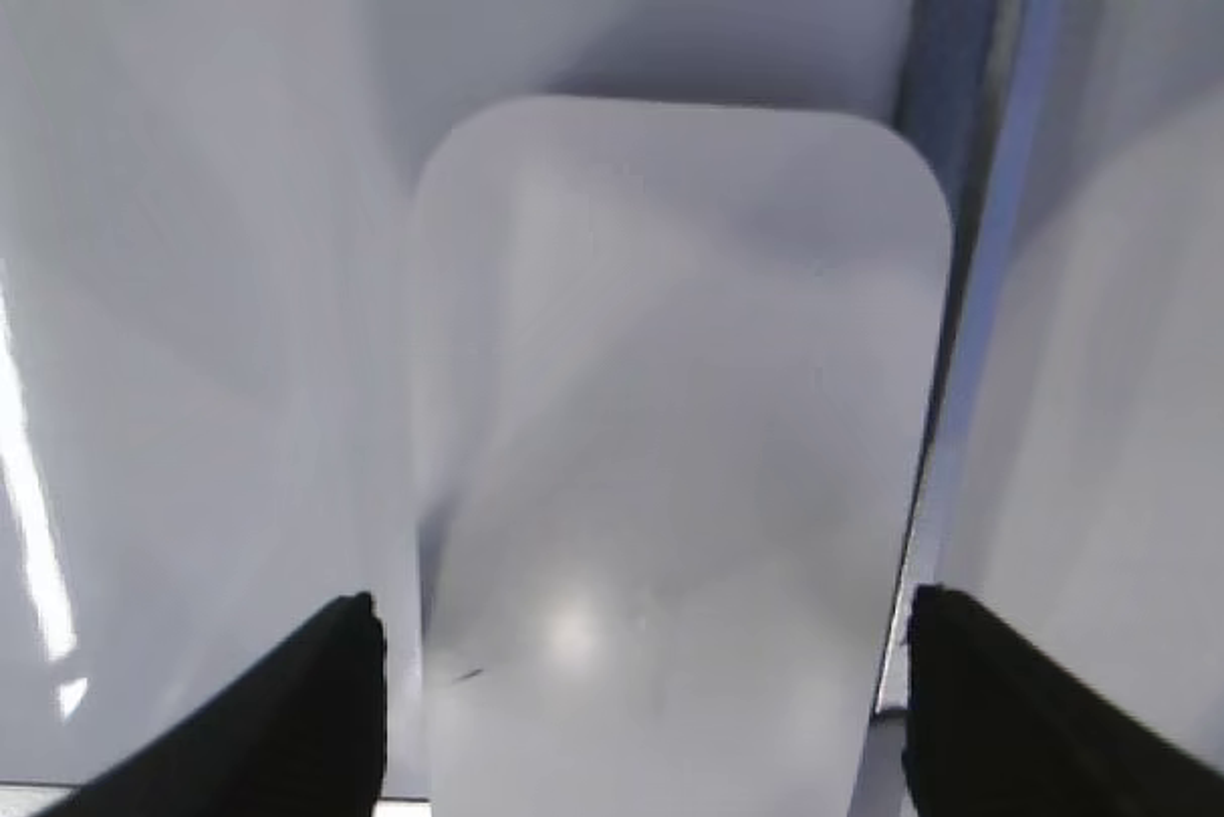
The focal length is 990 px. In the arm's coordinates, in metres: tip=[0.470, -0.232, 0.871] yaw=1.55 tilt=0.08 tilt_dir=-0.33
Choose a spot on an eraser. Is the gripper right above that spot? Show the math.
Eraser: pixel (676, 507)
Spot straight below the gripper: (640, 615)
Gap right in the image: about 0.005 m
Gap up in the image: about 0.015 m
Image right, in the arm's axes = (cos(yaw), sin(yaw)) = (cos(1.55), sin(1.55)) = (0.021, 1.000)
Image up, in the arm's axes = (-sin(yaw), cos(yaw)) = (-1.000, 0.021)
Move = gap right * image right + gap up * image up = 0.005 * (0.021, 1.000) + 0.015 * (-1.000, 0.021) = (-0.015, 0.005) m
New position = tip + move = (0.470, -0.232) + (-0.015, 0.005) = (0.455, -0.227) m
Distance to move = sqrt((-0.015)^2 + 0.005^2) = 0.016 m
Lined up (within 0.02 m)? 0.016 < 0.02, so yes
